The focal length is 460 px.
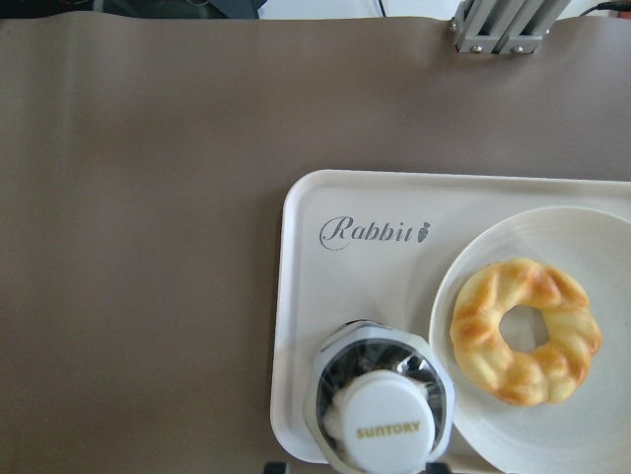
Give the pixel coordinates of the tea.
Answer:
[387, 431]

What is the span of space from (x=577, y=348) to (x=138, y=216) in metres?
0.347

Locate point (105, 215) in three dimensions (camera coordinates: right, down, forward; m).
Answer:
(-0.175, -0.016, 0.378)

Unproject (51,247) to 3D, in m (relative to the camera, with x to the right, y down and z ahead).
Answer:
(-0.219, 0.010, 0.376)

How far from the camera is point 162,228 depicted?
37.4 centimetres

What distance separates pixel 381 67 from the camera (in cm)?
38.1

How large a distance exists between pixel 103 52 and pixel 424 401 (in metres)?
0.382

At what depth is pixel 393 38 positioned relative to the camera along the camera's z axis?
1.258 feet

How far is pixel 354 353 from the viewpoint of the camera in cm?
22.5

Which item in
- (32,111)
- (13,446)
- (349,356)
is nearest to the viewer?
(349,356)

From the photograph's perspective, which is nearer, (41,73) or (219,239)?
(219,239)

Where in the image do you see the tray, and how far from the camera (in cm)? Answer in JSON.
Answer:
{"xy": [296, 297], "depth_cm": 36.0}

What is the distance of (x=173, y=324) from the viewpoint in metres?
0.364

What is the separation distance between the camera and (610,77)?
0.371 meters

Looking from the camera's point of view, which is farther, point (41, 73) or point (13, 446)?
point (41, 73)

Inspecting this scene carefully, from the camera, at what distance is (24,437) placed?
1.175ft

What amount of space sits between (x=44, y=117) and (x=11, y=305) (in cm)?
16.1

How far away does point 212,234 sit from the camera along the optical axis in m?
0.371

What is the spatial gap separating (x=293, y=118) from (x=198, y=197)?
102mm
